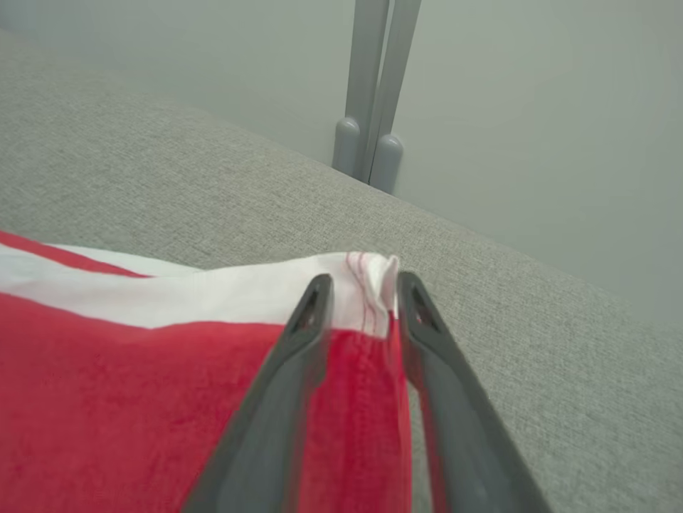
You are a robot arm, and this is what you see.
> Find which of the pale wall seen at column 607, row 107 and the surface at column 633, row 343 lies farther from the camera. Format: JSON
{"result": "pale wall seen at column 607, row 107"}
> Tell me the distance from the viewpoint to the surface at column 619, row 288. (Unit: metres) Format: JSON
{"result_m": 0.475}
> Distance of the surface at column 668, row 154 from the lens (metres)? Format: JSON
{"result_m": 0.349}
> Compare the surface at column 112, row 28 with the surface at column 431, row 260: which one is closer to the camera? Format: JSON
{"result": "surface at column 431, row 260"}
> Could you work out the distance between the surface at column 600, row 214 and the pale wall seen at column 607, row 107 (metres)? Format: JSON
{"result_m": 0.134}
